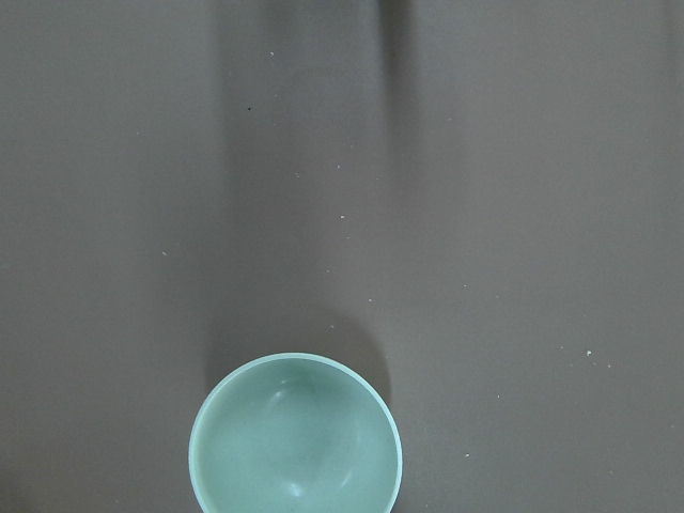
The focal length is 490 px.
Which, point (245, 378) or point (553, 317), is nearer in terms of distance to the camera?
point (245, 378)

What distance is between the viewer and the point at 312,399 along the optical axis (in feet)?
1.194

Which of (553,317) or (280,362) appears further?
(553,317)

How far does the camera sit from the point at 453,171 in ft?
1.174

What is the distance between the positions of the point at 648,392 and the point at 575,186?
15.8 centimetres

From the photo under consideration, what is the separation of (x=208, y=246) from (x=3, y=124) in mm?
182

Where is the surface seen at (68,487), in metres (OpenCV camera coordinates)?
(-0.209, 0.178, 0.375)

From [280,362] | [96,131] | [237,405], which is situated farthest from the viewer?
[96,131]

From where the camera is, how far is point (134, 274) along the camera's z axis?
37.0cm

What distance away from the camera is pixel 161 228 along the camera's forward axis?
1.208 feet

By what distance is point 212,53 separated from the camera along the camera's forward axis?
0.364 metres

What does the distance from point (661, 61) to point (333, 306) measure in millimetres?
292

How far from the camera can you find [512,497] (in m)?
0.361

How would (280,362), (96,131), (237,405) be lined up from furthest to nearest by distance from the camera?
(96,131) → (237,405) → (280,362)

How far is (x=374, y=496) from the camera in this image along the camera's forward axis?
0.322m

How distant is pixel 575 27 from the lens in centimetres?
35.2

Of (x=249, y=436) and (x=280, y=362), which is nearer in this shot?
(x=280, y=362)

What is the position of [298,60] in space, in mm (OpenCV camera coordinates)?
(-33, -142, 361)

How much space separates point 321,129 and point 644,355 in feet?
0.935

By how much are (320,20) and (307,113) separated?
6.8cm

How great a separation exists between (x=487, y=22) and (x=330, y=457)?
33.4 cm

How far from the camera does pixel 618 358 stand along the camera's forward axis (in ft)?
1.165

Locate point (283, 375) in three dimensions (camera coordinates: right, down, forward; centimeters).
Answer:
(-4.2, 8.5, 34.8)
